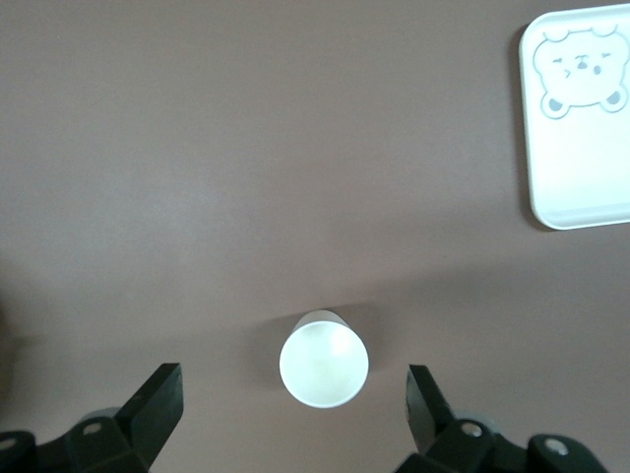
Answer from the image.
- claw tip to the tray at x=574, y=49 distance: 44.6 cm
